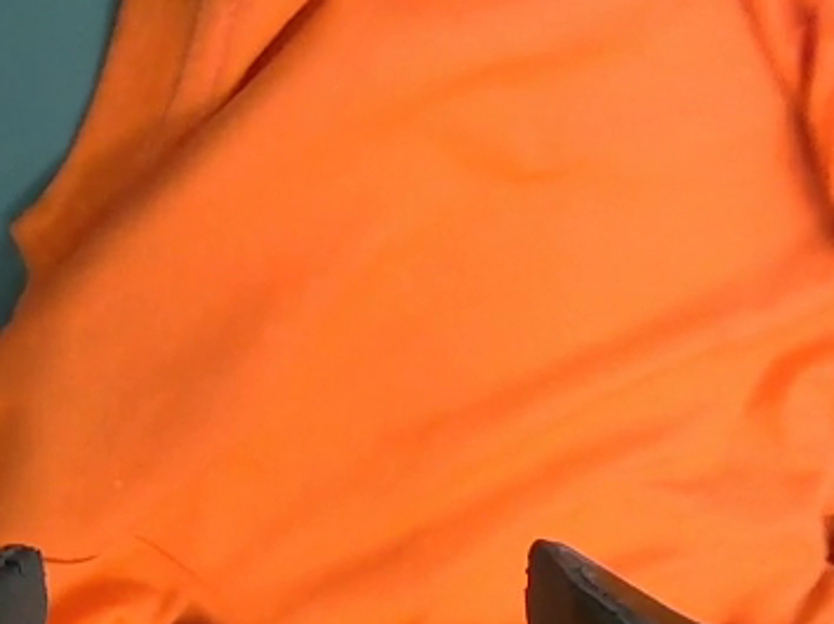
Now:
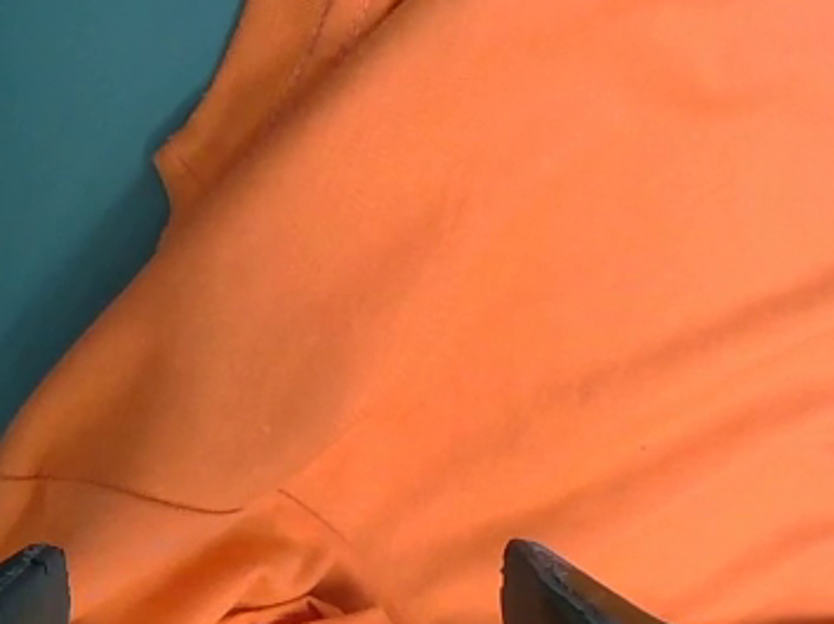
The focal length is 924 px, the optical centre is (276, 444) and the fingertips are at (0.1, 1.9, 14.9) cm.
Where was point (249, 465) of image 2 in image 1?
[103, 516]
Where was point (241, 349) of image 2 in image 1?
[93, 409]
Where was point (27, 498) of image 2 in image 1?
out of view
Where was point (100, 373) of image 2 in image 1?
out of view
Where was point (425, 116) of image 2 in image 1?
[266, 191]
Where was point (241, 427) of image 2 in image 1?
[94, 481]
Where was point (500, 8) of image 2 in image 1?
[334, 94]
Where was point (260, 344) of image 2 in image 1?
[111, 404]
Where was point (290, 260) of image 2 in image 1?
[140, 324]
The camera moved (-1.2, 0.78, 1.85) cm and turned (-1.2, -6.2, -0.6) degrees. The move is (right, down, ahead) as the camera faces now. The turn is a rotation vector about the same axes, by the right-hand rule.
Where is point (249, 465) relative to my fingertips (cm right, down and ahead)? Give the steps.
Match in image 1: (103, 516)
Lens distortion: small
Corrected for the turn = (103, 516) rotated by (1.2, 6.2, 0.6) degrees = (204, 494)
Disparity in x = 204 - 249 = -45 px
Pixels from centre = 204 - 276 = -72 px
Depth = (focal length * move right - pixels from centre * move ahead) / disparity = (924 * (-1.2) - (-72) * 1.85) / (-45) = (-1108.8 - (-133.2)) / (-45) = -975.6 / (-45) = 21.7 cm
Right of the camera = (x - centre x) * depth / focal length = (249 - 276) * 21.7 / 924 = -0.6 cm
Down from the camera = (y - centre y) * depth / focal length = (465 - 444) * 21.7 / 924 = 0.5 cm
Offset = (right, down, depth) - fingertips = (-0.6, 0.5, 21.7) - (0.1, 1.9, 14.9) = (-0.7, -1.4, 6.8) cm
Is that point where the fingertips would close? no
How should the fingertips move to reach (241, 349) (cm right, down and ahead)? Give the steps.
Match in image 1: (93, 409)
Lens distortion: small
Corrected for the turn = (93, 409) rotated by (1.2, 6.2, 0.6) degrees = (195, 389)
Disparity in x = 195 - 241 = -46 px
Pixels from centre = 195 - 276 = -81 px
Depth = (focal length * move right - pixels from centre * move ahead) / disparity = (924 * (-1.2) - (-81) * 1.85) / (-46) = (-1108.8 - (-149.85)) / (-46) = -958.95 / (-46) = 20.8 cm
Right of the camera = (x - centre x) * depth / focal length = (241 - 276) * 20.8 / 924 = -0.8 cm
Down from the camera = (y - centre y) * depth / focal length = (349 - 444) * 20.8 / 924 = -2.1 cm
Offset = (right, down, depth) - fingertips = (-0.8, -2.1, 20.8) - (0.1, 1.9, 14.9) = (-0.9, -4.0, 5.9) cm
Is that point where the fingertips would close? no
